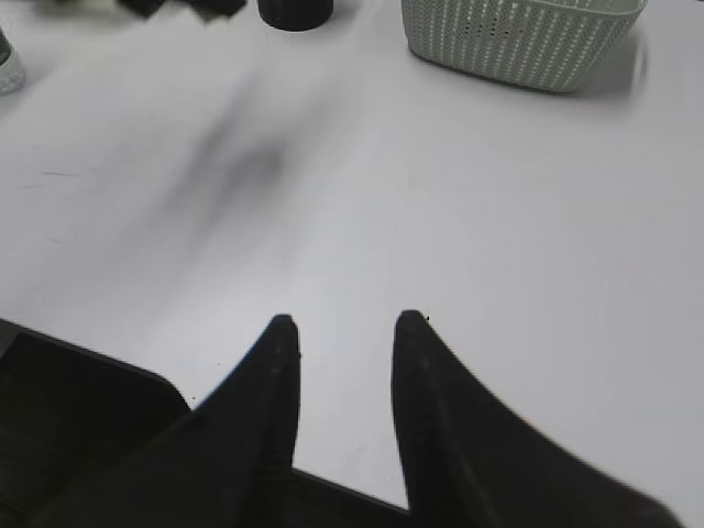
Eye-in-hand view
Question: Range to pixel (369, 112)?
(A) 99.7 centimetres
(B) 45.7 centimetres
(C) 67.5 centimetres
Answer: B

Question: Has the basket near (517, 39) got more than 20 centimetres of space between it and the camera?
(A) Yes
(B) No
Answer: A

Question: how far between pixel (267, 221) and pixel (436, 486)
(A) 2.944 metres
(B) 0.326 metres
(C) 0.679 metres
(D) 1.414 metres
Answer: B

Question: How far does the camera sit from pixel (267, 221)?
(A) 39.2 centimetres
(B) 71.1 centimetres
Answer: A

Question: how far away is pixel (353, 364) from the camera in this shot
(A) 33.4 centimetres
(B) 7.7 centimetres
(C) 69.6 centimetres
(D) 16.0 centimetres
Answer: A

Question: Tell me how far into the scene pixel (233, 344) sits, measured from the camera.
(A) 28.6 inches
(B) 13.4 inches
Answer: B

